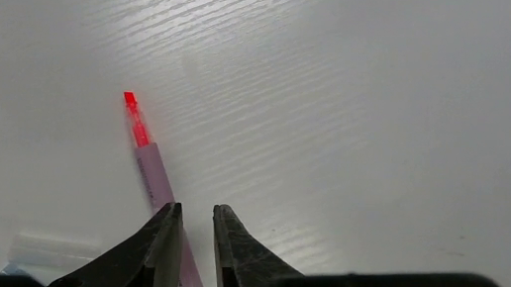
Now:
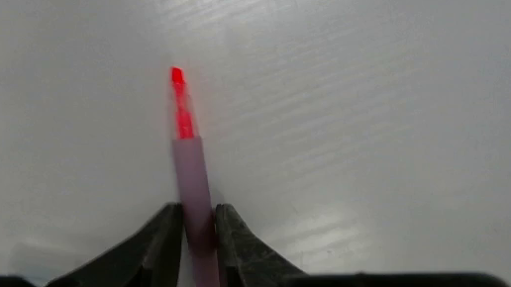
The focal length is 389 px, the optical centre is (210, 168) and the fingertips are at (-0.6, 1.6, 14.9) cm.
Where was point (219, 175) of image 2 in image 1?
[178, 172]
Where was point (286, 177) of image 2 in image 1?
[236, 171]
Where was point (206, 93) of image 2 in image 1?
[169, 106]
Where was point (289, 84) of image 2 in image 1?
[235, 97]
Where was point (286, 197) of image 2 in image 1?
[236, 187]
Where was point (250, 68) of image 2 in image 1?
[203, 86]
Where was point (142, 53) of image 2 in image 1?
[116, 76]
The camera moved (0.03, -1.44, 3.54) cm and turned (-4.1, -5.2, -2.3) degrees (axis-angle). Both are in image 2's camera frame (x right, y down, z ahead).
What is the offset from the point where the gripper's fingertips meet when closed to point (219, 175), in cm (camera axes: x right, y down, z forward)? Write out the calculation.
Match in image 1: (178, 172)
Lens distortion: small
With the camera's turn undone = (178, 172) rotated by (4.1, 5.2, 2.3) degrees = (214, 144)
Shift in y = 144 - 175 = -31 px
Pixels from centre = 144 - 168 = -24 px
Depth = (focal length × move down - pixels from centre × move ahead) / shift = (389 × (-1.44) - (-24) × 3.54) / (-31) = (-560.16 - (-84.96)) / (-31) = -475.2 / (-31) = 15.3 cm
Right of the camera = (x - centre x) × depth / focal length = (219 - 210) × 15.3 / 389 = 0.4 cm
Down from the camera = (y - centre y) × depth / focal length = (175 - 168) × 15.3 / 389 = 0.3 cm
From the fingertips = (right, down, depth) - fingertips = (0.4, 0.3, 15.3) - (-0.6, 1.6, 14.9) = (1.0, -1.3, 0.4) cm
Between the fingers? maybe
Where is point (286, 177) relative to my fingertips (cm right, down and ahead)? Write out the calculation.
Match in image 1: (236, 171)
Lens distortion: small
With the camera's turn undone = (236, 171) rotated by (4.1, 5.2, 2.3) degrees = (272, 145)
Shift in y = 145 - 177 = -32 px
Pixels from centre = 145 - 168 = -23 px
Depth = (focal length × move down - pixels from centre × move ahead) / shift = (389 × (-1.44) - (-23) × 3.54) / (-32) = (-560.16 - (-81.42)) / (-32) = -478.74 / (-32) = 15.0 cm
Right of the camera = (x - centre x) × depth / focal length = (286 - 210) × 15.0 / 389 = 2.9 cm
Down from the camera = (y - centre y) × depth / focal length = (177 - 168) × 15.0 / 389 = 0.3 cm
From the fingertips = (right, down, depth) - fingertips = (2.9, 0.3, 15.0) - (-0.6, 1.6, 14.9) = (3.5, -1.3, 0.1) cm
Between the fingers? maybe
